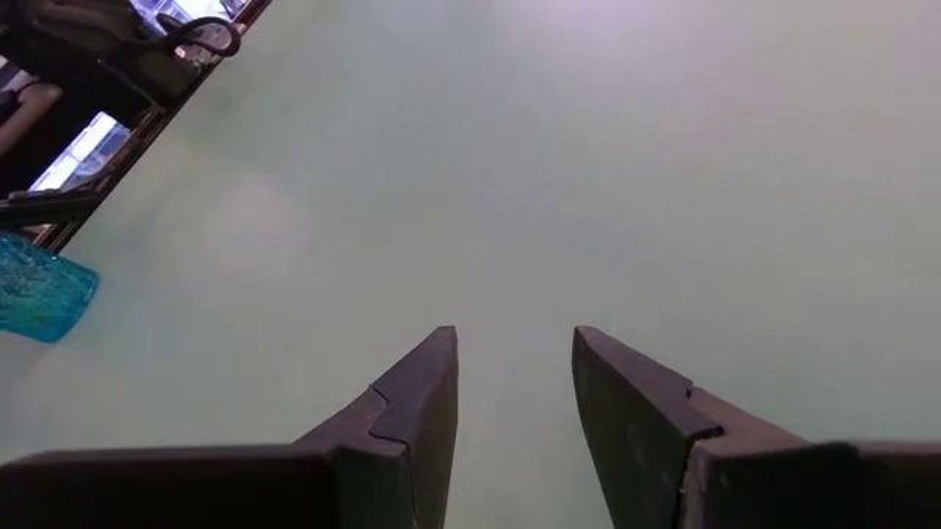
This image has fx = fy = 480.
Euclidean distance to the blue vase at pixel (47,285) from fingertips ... 40.0 centimetres
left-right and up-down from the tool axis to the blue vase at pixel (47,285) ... left 32.5 centimetres; down 7.9 centimetres
